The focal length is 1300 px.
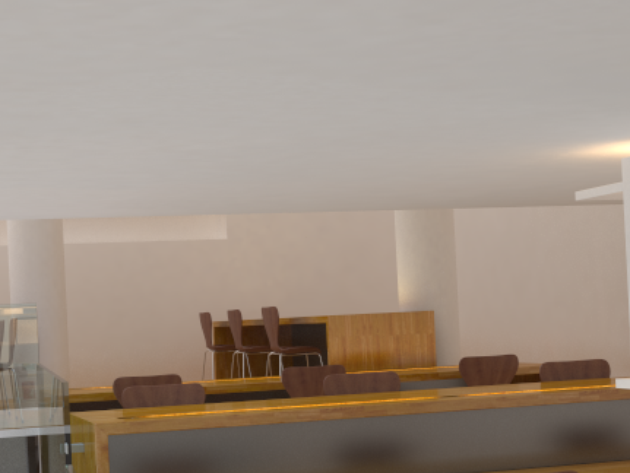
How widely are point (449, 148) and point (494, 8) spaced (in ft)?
3.21

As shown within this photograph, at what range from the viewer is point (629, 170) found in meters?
2.17

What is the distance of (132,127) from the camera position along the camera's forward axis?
5.72ft

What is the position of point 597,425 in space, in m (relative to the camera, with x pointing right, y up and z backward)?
(1.21, -0.81, -5.61)

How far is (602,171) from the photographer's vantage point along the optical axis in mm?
2664

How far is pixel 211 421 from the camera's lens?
506 cm

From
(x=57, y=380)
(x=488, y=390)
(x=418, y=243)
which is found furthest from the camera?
(x=418, y=243)

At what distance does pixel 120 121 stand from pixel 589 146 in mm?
902

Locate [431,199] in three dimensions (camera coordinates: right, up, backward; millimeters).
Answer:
(275, 87, -3096)

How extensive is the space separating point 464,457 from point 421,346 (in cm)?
339

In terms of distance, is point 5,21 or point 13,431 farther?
point 13,431

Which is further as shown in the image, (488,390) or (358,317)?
(358,317)

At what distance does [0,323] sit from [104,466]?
319cm

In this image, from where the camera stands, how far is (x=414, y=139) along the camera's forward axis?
2.02m

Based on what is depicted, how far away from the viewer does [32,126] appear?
168 cm

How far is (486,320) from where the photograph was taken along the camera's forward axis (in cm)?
1210

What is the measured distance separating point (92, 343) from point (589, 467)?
7.04 metres

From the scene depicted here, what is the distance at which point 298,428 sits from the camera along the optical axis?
17.0ft

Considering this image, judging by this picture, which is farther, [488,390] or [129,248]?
[129,248]

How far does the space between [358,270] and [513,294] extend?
5.52 ft

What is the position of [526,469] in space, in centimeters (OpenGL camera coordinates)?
(89, -98, -546)

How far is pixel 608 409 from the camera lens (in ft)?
18.5

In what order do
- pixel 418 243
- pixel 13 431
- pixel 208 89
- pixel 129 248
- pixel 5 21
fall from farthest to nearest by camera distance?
pixel 129 248, pixel 418 243, pixel 13 431, pixel 208 89, pixel 5 21
